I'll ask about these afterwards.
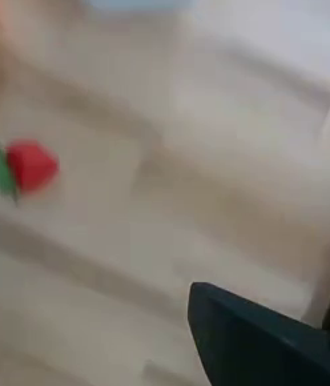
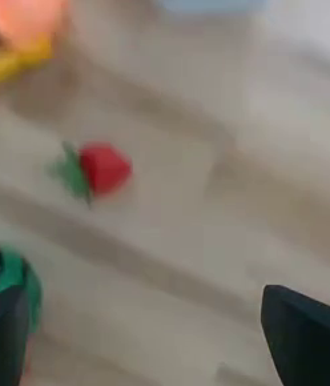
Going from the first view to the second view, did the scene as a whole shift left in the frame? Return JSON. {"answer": "no"}
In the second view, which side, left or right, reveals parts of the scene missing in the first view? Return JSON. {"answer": "left"}
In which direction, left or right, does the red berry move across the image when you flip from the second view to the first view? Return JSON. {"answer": "left"}
